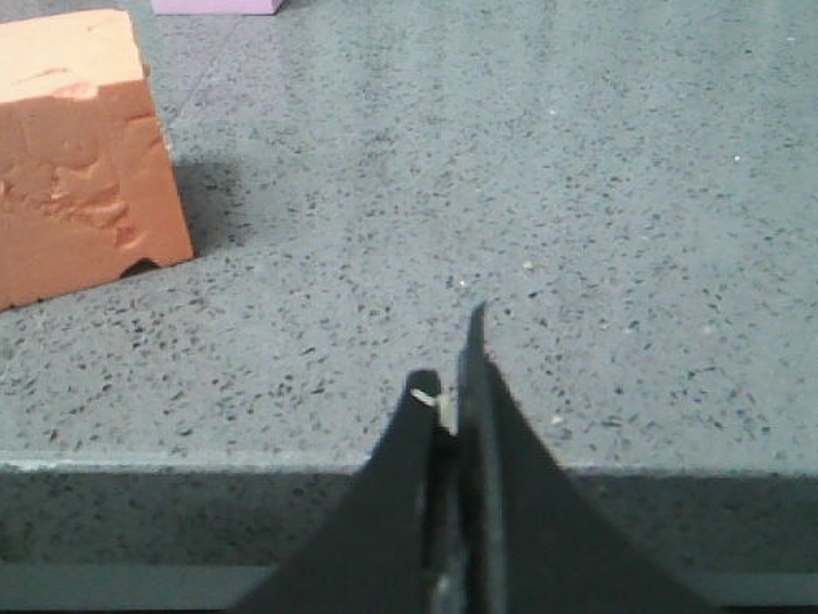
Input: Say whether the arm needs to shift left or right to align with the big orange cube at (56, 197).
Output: left
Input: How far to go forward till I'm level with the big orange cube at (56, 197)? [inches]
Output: 3.8
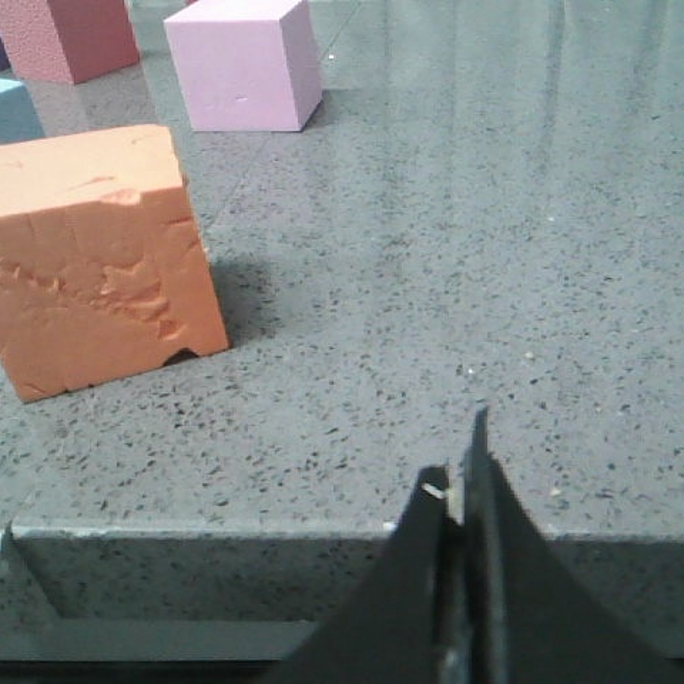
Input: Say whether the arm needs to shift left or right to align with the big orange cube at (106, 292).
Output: left
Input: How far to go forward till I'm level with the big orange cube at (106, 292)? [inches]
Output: 3.8
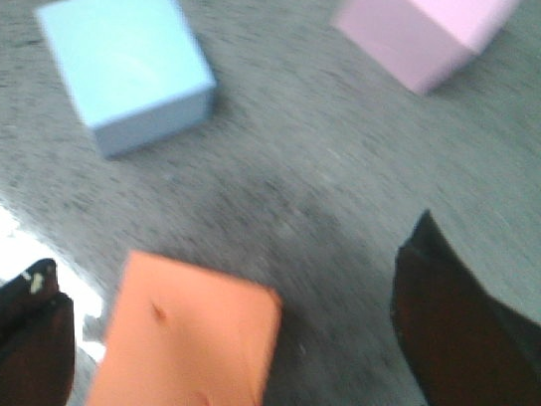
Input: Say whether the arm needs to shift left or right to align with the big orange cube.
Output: left
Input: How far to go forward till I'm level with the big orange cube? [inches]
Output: 2.3
